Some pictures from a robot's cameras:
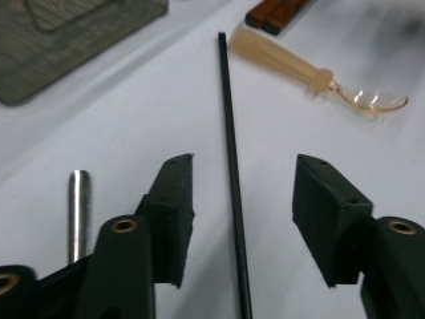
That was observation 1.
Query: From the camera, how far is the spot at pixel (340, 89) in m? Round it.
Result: 0.20 m, roughly.
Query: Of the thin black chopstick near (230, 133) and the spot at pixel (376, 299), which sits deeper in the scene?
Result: The thin black chopstick near (230, 133), by depth.
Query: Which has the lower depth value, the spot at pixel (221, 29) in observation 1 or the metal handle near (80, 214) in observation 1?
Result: It's the metal handle near (80, 214) in observation 1.
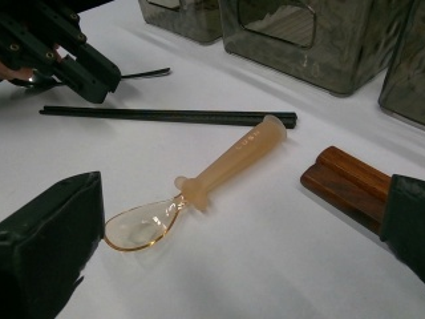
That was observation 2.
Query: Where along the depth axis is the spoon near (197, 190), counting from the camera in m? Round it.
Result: Approximately 0.17 m.
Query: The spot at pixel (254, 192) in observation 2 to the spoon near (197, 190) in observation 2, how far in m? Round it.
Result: 0.03 m
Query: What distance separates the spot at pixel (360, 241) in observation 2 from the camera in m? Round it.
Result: It's 0.14 m away.
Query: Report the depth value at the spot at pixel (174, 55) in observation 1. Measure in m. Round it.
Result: The depth is 0.21 m.
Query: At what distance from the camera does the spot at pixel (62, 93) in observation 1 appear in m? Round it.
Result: Close to 0.18 m.
